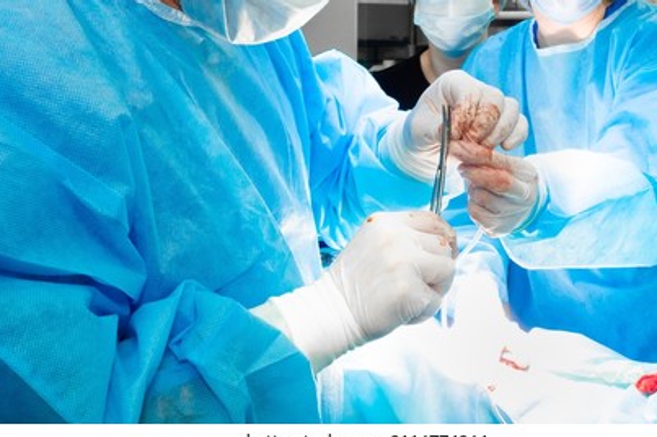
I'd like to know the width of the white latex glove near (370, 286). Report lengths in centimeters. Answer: 10
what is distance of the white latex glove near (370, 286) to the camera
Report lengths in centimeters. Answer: 151
